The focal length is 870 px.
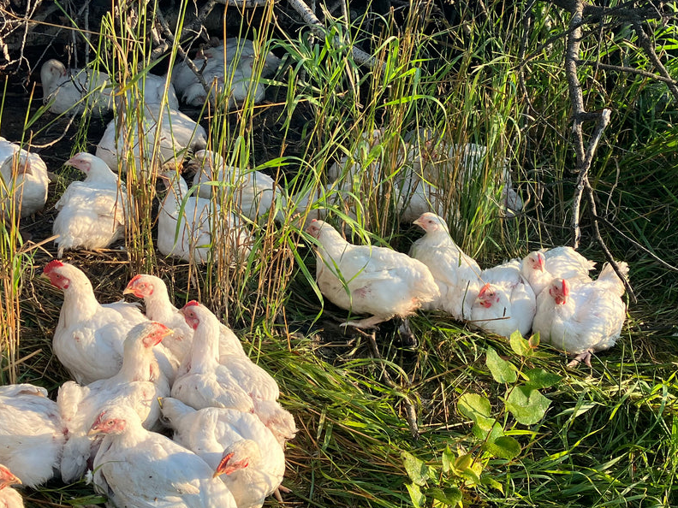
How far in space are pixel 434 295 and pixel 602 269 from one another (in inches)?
34.3

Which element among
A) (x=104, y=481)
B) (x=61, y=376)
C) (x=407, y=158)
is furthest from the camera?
(x=407, y=158)

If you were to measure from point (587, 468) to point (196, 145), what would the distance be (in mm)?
2120

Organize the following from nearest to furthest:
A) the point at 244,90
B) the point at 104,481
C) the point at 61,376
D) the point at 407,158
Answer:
the point at 104,481, the point at 61,376, the point at 407,158, the point at 244,90

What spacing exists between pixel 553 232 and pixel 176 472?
2.18 meters

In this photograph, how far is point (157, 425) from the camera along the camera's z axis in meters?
2.73

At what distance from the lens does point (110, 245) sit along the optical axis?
351 centimetres

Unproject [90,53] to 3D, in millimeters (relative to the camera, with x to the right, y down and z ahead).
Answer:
(-1307, -1054, 4440)

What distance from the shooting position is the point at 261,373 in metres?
2.77

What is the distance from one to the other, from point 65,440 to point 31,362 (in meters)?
0.55

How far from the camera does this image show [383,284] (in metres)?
3.12

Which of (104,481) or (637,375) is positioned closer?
(104,481)

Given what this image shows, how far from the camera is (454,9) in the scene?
4641mm

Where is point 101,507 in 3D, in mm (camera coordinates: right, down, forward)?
(-668, 709, 2468)

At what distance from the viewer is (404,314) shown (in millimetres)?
3209

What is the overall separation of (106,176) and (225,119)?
90cm

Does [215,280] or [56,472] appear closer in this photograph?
[56,472]

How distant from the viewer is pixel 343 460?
2.78 meters

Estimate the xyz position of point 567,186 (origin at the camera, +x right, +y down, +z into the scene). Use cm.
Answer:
(104, -31, 397)

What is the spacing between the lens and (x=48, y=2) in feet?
14.6

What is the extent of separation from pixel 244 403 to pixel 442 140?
155 centimetres

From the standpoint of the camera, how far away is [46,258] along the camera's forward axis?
136 inches

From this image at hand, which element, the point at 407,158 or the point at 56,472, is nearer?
the point at 56,472
